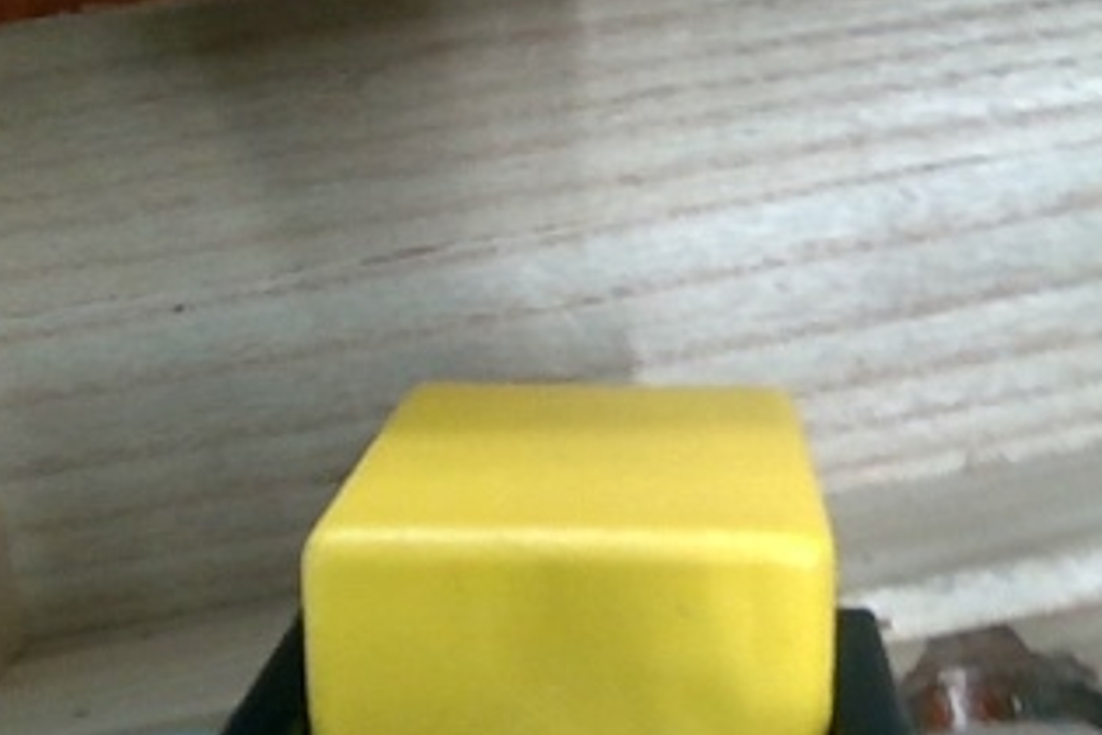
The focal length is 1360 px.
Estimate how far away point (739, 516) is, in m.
0.133
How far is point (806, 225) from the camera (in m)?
0.234
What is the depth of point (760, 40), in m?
0.230
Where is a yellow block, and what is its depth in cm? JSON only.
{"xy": [564, 582], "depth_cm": 12.6}
